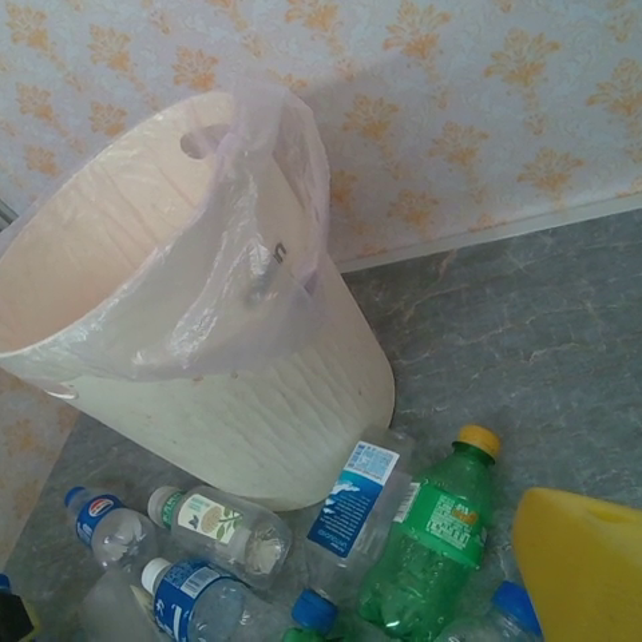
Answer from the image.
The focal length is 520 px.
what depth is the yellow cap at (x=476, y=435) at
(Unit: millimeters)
390
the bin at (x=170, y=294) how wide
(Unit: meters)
0.352
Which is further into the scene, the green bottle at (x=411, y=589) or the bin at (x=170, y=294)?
green bottle
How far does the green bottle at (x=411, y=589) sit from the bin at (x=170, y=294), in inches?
9.9
